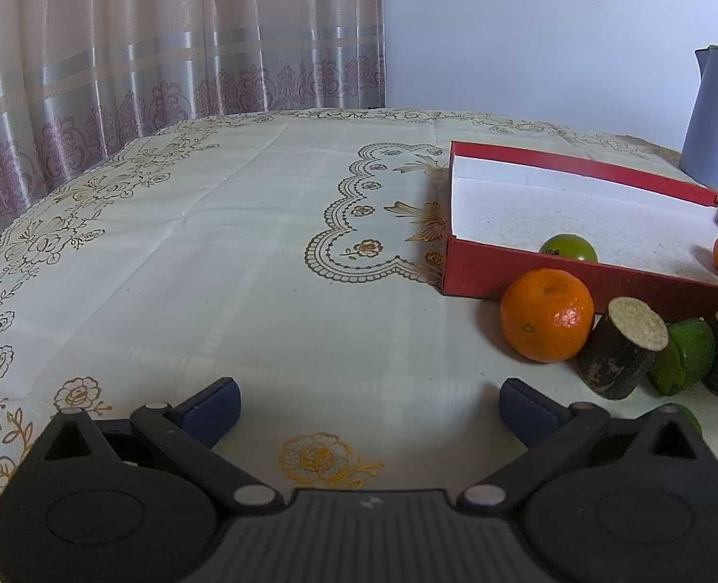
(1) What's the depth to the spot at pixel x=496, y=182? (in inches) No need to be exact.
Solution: 13 inches
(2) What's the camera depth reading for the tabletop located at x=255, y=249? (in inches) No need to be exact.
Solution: 10 inches
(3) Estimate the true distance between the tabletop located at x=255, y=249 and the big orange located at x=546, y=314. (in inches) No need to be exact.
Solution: 7 inches
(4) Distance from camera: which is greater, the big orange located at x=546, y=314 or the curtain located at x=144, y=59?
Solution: the curtain
